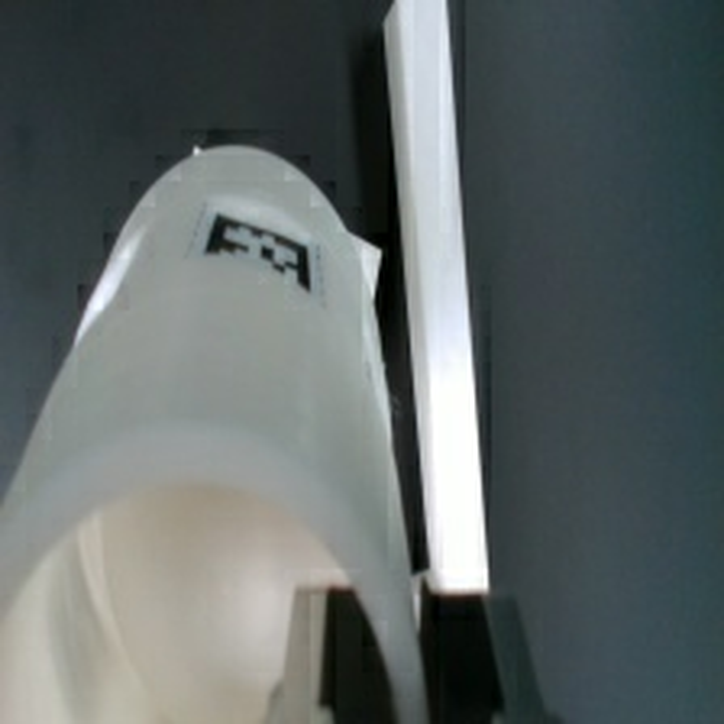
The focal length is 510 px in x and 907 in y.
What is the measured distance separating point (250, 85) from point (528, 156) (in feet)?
0.440

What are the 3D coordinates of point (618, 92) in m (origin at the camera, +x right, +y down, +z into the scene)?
(0.126, -0.075, 0.257)

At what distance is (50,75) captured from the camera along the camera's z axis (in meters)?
0.214

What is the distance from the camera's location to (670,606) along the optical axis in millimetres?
284

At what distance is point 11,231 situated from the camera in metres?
0.216

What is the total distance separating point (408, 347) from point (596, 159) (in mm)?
110

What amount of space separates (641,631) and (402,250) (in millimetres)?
181

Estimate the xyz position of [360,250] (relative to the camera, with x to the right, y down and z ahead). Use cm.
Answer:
(-0.3, -2.8, 23.8)

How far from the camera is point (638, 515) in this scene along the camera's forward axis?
27.7cm

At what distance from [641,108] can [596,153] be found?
0.028 meters

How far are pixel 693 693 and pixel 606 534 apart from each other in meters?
0.081

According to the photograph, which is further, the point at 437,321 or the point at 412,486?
the point at 412,486

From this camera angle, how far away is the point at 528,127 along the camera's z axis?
25.1cm

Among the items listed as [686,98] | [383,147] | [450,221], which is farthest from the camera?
[686,98]

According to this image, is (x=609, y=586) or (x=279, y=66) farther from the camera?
(x=609, y=586)

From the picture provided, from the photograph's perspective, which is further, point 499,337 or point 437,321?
point 499,337

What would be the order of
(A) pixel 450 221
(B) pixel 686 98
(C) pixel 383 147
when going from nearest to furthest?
1. (A) pixel 450 221
2. (C) pixel 383 147
3. (B) pixel 686 98

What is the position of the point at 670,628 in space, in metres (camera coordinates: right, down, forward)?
(0.169, 0.085, 0.286)

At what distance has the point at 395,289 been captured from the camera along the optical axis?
245mm

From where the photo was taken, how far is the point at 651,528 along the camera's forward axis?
0.914 ft

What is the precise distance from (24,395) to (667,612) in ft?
1.079

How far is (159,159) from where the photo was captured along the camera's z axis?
224mm

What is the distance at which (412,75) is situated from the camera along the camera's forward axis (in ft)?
0.684
